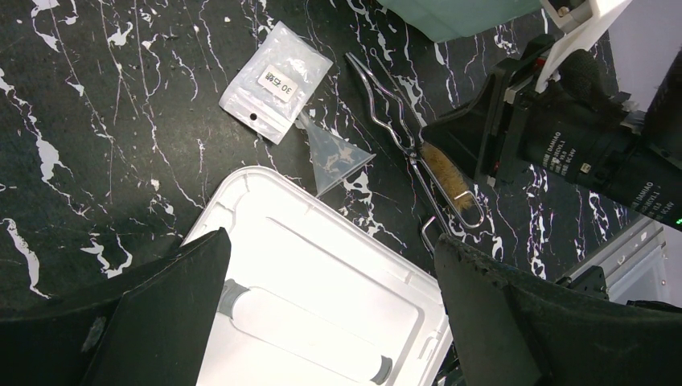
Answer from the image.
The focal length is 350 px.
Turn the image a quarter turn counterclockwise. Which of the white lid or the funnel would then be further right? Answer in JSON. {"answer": "the white lid"}
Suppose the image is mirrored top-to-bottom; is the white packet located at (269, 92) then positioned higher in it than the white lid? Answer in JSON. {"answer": "no"}
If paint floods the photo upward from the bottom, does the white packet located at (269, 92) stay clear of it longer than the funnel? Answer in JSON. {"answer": "yes"}
